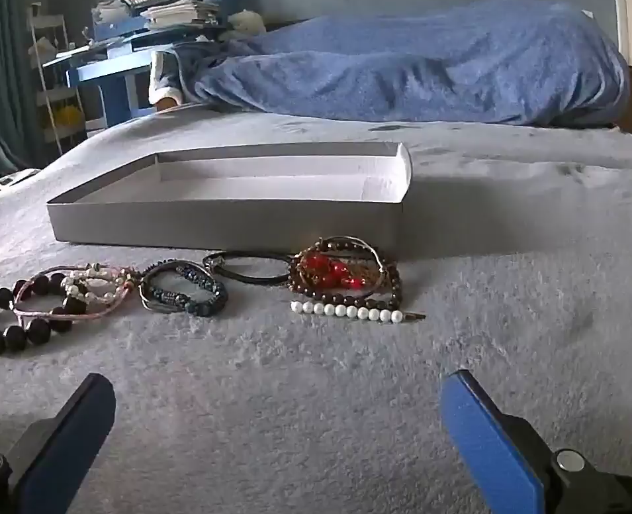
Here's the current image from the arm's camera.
From where this photo was taken, how far away is point (x=532, y=38)?
I'd estimate 87.4 centimetres.

how far away is point (x=466, y=69) from the camera in this shot
It's 97.8 centimetres away.

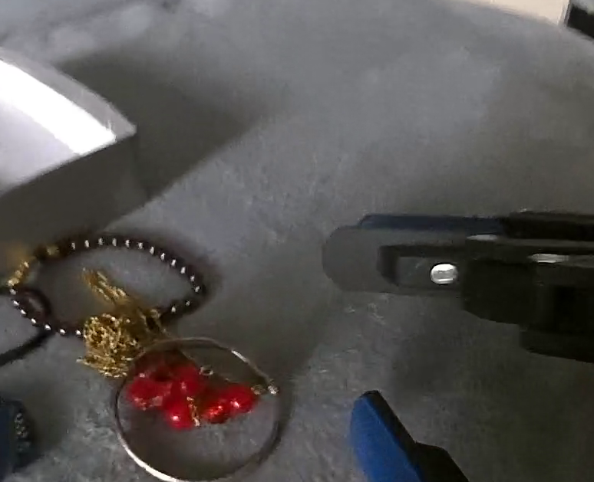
From where this photo was taken, how far away is point (x=336, y=370)?
I'd estimate 14.5 centimetres.

how far away is point (x=272, y=279) from the camera in this shot
It's 17.2 centimetres away.

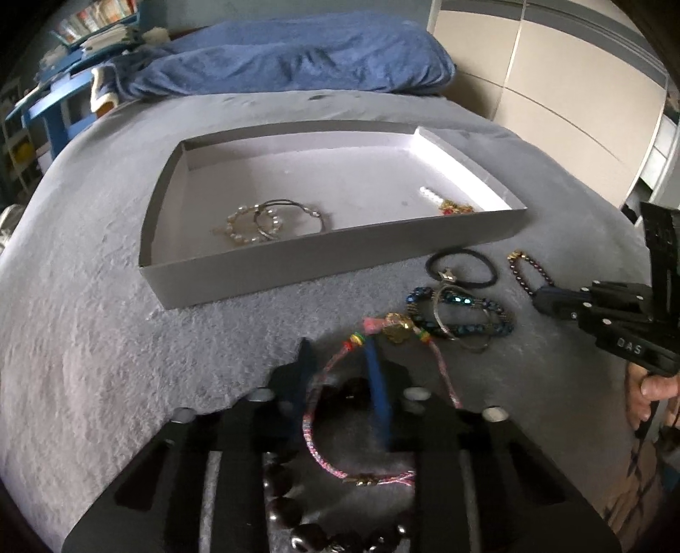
From where this photo was taken, how far away is point (x=119, y=234)?
I'd estimate 16.3 centimetres.

how far away is point (x=327, y=474) from the camera in this shot
It's 8.7 centimetres away.

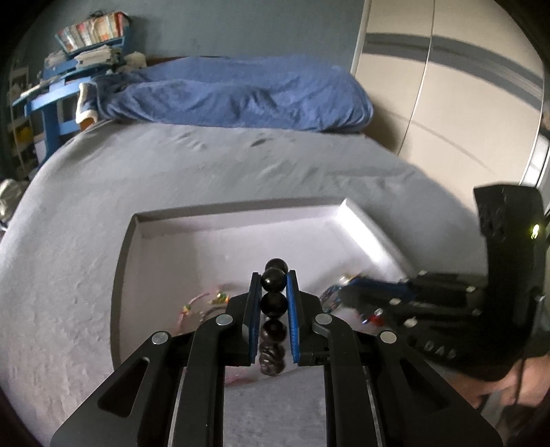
From where this photo was taken, how far away is point (x=252, y=235)?
I'd estimate 26.1 centimetres.

how far away is point (x=307, y=212) from the camera in this shot
It's 29.5 centimetres away.

